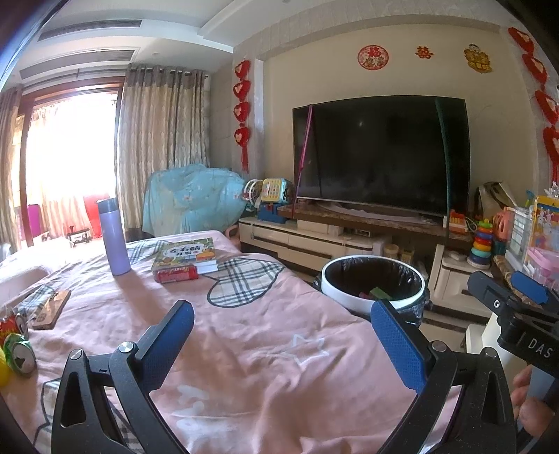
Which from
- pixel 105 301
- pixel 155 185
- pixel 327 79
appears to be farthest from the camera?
pixel 155 185

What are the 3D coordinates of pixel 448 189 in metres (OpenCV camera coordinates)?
(0.855, -0.248, 0.845)

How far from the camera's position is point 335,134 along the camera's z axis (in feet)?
4.008

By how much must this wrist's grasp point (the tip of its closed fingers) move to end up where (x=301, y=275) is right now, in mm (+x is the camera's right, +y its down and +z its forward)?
(131, 202, 1252)

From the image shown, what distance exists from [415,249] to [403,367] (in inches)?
50.19

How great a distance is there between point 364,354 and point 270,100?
1948 mm

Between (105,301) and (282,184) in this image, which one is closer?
(105,301)

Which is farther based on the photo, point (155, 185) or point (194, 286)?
point (155, 185)

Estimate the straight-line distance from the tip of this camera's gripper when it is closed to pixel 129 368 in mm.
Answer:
96

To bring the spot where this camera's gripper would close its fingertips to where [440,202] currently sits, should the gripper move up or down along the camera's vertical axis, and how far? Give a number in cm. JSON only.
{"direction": "up", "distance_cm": 22.5}

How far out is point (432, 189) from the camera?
3.061 ft

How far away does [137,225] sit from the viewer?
6.084 feet

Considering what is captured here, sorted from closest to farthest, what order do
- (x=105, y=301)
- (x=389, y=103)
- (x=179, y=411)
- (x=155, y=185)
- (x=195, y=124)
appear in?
(x=179, y=411) < (x=105, y=301) < (x=389, y=103) < (x=155, y=185) < (x=195, y=124)

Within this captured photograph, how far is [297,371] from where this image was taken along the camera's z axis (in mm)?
211

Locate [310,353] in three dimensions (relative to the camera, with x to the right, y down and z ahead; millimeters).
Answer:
(36, 140, 237)

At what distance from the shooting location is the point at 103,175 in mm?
2129

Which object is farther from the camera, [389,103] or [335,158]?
[335,158]

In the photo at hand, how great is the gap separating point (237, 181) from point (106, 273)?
145.5cm

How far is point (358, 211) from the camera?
126.3 centimetres

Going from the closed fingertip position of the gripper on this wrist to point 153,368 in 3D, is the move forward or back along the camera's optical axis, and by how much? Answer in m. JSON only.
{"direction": "back", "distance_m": 0.069}

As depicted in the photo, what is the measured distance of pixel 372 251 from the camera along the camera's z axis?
1.085 meters

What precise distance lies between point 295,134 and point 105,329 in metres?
1.473

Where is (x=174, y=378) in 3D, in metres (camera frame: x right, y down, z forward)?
(-0.125, 0.164, 0.193)

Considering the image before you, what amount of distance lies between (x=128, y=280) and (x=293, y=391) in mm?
434

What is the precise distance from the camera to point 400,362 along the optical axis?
0.069 meters

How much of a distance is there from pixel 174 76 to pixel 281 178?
177.1 centimetres

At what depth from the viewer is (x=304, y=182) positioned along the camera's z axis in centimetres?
146.9
